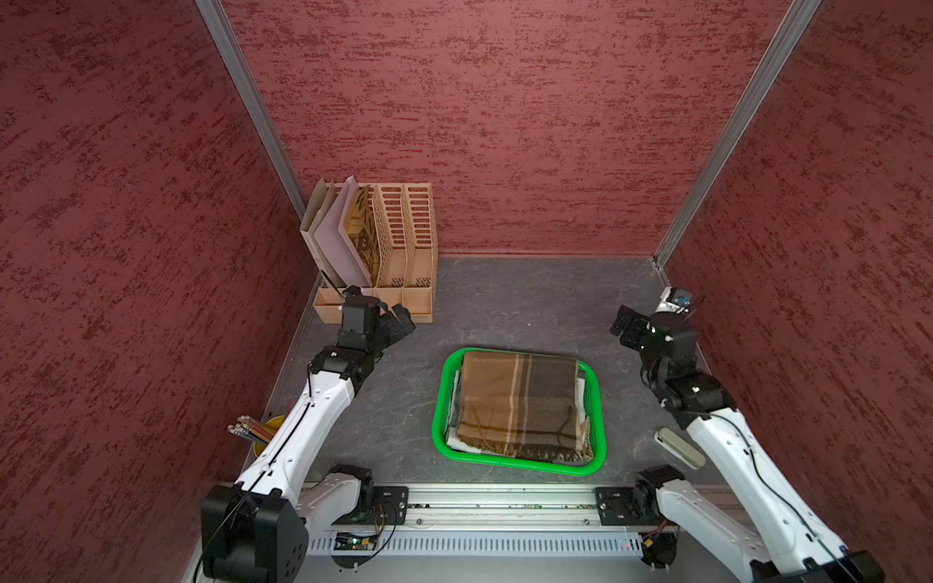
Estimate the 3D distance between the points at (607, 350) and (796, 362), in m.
0.401
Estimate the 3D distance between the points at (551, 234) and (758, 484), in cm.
87.8
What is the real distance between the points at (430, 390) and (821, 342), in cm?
85.1
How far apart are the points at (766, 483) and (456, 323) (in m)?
0.770
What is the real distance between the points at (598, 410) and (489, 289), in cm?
50.0
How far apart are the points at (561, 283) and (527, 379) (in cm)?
44.0
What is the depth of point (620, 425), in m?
0.876
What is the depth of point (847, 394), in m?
0.643
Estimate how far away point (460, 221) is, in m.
1.151
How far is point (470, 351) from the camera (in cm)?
88.2
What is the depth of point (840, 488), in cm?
66.1
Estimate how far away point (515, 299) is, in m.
1.117
